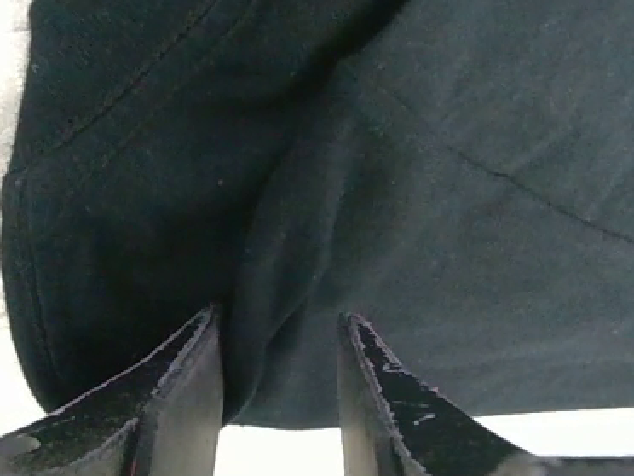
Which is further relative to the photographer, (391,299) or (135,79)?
(391,299)

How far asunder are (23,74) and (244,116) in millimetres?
40

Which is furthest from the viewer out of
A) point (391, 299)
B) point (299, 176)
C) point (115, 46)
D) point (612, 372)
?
point (612, 372)

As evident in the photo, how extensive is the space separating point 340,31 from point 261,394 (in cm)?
9.0

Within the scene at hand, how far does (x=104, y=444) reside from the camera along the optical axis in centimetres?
7.3

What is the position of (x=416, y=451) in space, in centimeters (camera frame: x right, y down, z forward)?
(1.1, 2.4, 7.5)

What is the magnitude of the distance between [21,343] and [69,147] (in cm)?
4.5

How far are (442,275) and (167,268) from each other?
6.9cm

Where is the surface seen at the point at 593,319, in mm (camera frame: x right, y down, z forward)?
(81, 24, 196)

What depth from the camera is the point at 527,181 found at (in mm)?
164

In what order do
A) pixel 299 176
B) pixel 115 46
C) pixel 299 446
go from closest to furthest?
pixel 115 46
pixel 299 176
pixel 299 446

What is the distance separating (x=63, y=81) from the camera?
113 millimetres

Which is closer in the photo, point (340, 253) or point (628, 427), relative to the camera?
point (340, 253)

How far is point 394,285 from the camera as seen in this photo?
0.164 meters

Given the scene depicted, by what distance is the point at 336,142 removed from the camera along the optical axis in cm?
13.5

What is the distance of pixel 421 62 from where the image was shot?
133mm

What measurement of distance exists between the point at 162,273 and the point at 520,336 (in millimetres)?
106

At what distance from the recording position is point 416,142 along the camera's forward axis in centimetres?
14.4

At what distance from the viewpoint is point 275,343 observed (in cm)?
16.1

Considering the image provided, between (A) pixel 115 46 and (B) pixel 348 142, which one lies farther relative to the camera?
(B) pixel 348 142

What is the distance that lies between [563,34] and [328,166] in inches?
2.29

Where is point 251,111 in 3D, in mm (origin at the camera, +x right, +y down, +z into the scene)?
(-13, -24, 129)

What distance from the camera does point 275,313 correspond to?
15.3 cm
